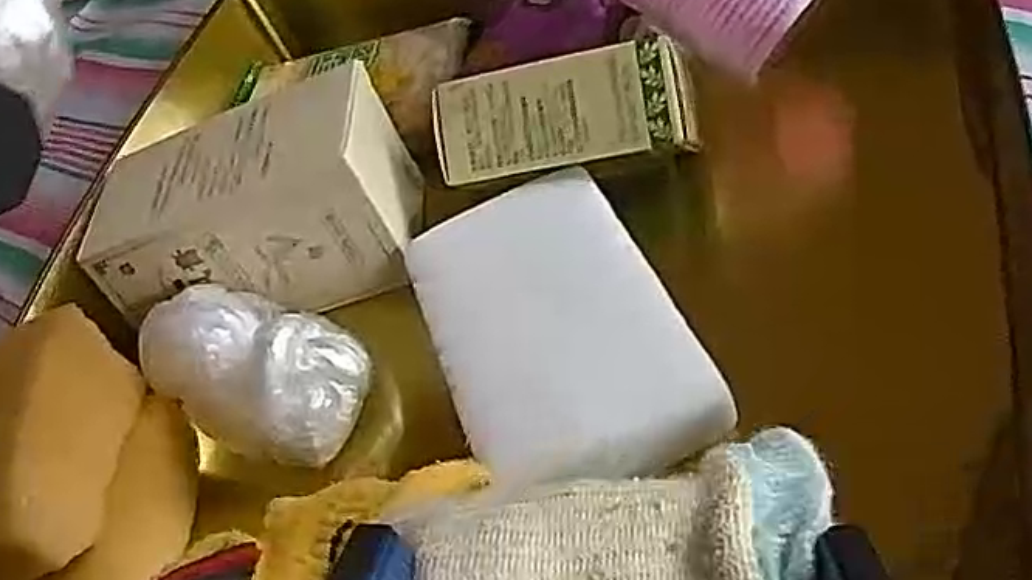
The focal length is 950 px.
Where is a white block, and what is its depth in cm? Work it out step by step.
Location: (571, 366)
Endpoints: (453, 394), (664, 291)
Apparent span = sqrt((664 - 453)^2 + (394 - 291)^2) = 235 px
Physical span ≈ 5.6 cm
Depth = focal length * physical span / apparent span = 950 * 5.6 / 235 = 22.6 cm
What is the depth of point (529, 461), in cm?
20.4
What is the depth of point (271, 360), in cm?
23.4
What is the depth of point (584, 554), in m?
0.12
